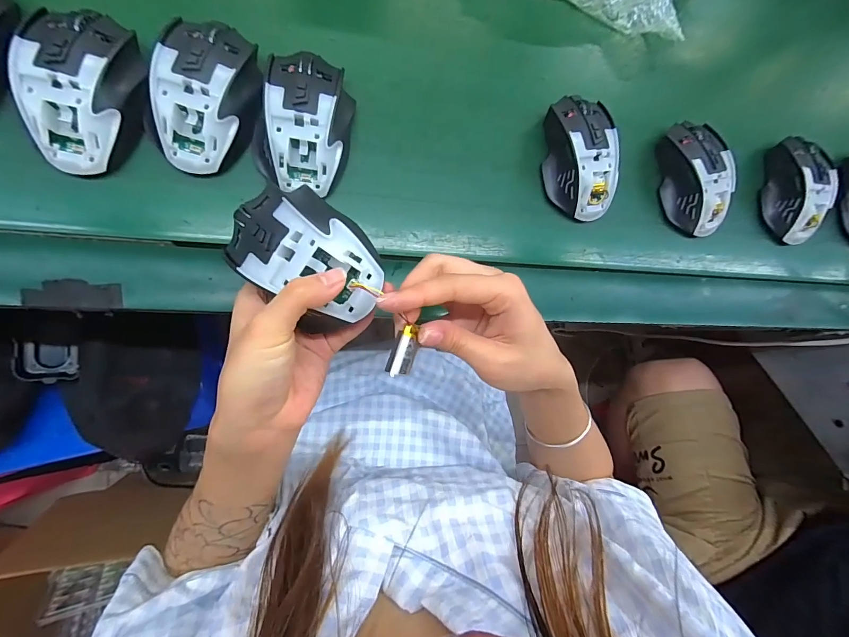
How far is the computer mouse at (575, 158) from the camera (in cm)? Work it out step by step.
Edge pixels: (583, 98), (578, 221)
Physical span ≈ 11.6 cm
Span in pixels = √((583 − 578)² + (221 − 98)²) = 123 px
Focal length ≈ 370 px
Distance = focal length × physical span / span in pixels = 370 × 11.6 / 123 = 34.9 cm
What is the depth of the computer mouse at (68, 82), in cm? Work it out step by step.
Edge pixels: (79, 9), (79, 176)
Physical span ≈ 11.9 cm
Span in pixels = 176 − 9 = 167 px
Distance = focal length × physical span / span in pixels = 370 × 11.9 / 167 = 26.4 cm
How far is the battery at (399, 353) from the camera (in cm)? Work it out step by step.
Edge pixels: (415, 324), (394, 376)
Physical span ≈ 3.3 cm
Span in pixels = √((415 − 394)² + (376 − 324)²) = 56 px
Distance = focal length × physical span / span in pixels = 370 × 3.3 / 56 = 21.8 cm
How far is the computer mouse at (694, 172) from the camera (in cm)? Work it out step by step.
Edge pixels: (692, 122), (692, 237)
Physical span ≈ 11.8 cm
Span in pixels = 237 − 122 = 115 px
Distance = focal length × physical span / span in pixels = 370 × 11.8 / 115 = 38.0 cm
